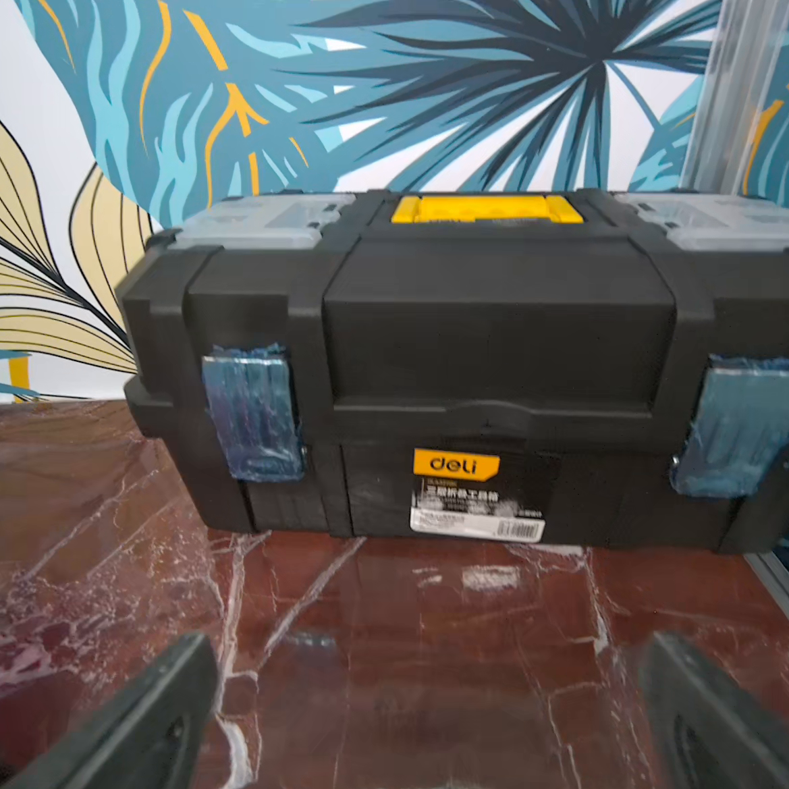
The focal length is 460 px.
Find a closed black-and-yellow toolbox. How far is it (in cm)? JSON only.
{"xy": [490, 369], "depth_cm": 23.5}
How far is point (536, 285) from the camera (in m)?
0.221
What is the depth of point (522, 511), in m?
0.285
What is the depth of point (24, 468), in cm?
38.3
